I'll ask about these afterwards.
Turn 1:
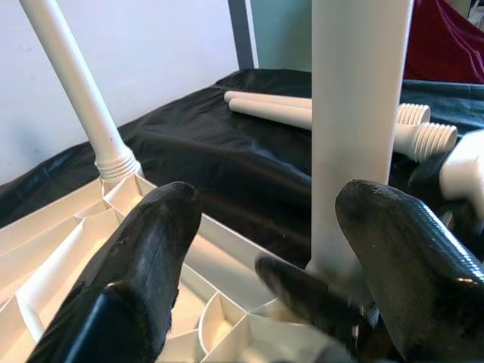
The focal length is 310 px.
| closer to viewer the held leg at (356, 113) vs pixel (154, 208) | pixel (154, 208) |
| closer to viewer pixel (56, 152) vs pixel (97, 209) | pixel (97, 209) |
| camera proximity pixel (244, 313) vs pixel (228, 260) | pixel (244, 313) |
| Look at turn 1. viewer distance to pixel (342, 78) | 116 millimeters |
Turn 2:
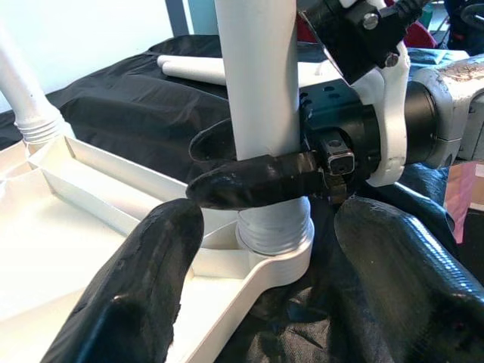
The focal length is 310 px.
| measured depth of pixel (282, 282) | 199 millimeters |
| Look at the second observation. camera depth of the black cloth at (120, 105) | 443 millimeters |
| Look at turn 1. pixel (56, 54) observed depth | 292 millimeters |
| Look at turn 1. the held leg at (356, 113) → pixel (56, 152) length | 608 millimeters |
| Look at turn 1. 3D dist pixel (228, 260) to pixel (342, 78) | 190 millimeters |
